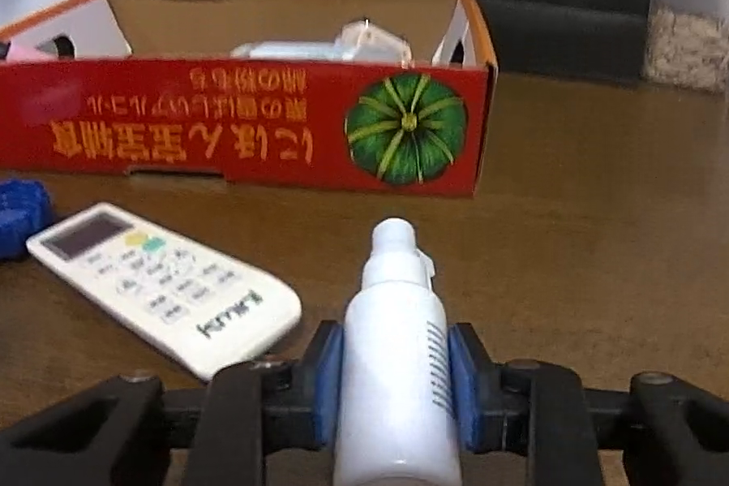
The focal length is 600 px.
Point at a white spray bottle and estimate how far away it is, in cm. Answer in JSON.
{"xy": [398, 387], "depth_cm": 11.4}
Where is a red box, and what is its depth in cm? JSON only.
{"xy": [225, 127], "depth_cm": 29.1}
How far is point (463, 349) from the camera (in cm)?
12.1
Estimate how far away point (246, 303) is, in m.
0.189
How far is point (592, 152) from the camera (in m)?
0.369
